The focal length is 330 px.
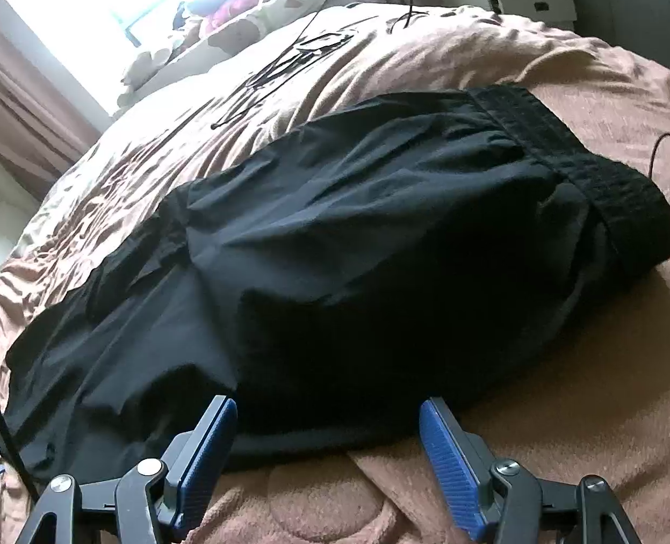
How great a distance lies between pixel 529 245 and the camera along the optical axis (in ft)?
0.370

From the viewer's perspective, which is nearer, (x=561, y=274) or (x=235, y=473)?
(x=561, y=274)

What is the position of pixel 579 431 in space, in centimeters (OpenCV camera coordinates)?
(9.5, 5.7, 9.4)

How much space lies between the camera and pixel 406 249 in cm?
12.9

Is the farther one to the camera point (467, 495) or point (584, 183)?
point (584, 183)

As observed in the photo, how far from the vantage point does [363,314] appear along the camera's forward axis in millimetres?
131

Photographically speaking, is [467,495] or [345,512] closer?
[467,495]

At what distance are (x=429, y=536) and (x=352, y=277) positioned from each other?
10.5 centimetres

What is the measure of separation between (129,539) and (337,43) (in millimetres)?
622

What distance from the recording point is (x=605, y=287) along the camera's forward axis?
0.098 m

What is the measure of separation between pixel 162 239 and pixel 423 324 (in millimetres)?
269

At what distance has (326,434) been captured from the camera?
0.433ft

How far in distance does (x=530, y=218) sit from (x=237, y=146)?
327mm

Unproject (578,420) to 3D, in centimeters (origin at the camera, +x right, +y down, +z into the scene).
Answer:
(9.6, 5.3, 9.7)

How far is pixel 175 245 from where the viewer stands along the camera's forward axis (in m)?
0.278

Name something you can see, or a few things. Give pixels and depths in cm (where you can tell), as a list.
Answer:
- curtain (4, 98)
- brown fleece blanket (600, 436): 8.8 cm

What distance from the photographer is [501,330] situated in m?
0.114

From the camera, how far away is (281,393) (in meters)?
0.142
